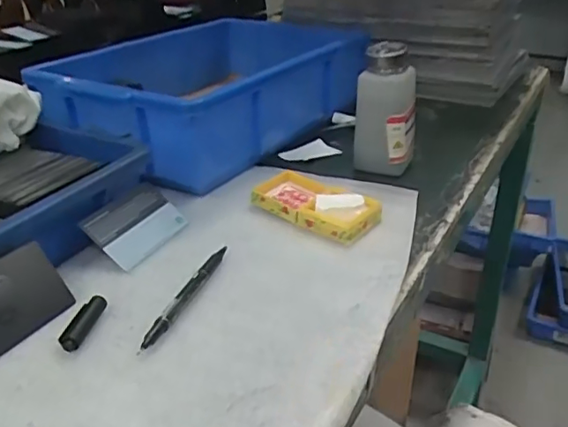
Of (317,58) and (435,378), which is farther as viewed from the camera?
(435,378)

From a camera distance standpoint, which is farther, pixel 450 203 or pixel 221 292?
pixel 450 203

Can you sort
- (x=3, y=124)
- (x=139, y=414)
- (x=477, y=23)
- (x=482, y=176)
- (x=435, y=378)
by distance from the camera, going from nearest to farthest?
(x=139, y=414)
(x=3, y=124)
(x=482, y=176)
(x=477, y=23)
(x=435, y=378)

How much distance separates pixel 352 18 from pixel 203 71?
0.20 meters

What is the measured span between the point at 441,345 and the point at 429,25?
0.72m

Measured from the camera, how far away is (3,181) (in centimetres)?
45.5

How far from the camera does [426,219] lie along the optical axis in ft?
1.67

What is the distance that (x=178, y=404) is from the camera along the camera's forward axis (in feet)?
1.08

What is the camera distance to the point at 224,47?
76.3 centimetres

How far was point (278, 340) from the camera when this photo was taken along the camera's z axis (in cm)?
37.4

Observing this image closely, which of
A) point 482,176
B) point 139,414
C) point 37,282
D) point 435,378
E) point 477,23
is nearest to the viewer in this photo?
point 139,414

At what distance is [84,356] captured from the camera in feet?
1.18

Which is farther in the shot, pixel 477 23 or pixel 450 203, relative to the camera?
pixel 477 23

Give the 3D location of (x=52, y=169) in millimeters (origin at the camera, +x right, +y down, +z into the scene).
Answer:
(-191, -36, 472)

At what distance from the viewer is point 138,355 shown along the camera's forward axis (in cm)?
35.4

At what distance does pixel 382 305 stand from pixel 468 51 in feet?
1.45

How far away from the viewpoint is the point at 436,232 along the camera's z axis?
1.612 feet

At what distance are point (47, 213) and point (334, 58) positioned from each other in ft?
1.22

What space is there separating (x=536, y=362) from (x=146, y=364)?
1228 millimetres

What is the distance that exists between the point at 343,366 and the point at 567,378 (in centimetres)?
117.8

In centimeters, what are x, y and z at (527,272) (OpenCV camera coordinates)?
(69.2, 16.6, 162.5)

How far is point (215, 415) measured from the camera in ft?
1.06

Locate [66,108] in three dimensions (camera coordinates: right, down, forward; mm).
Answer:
(-214, -104, 563)
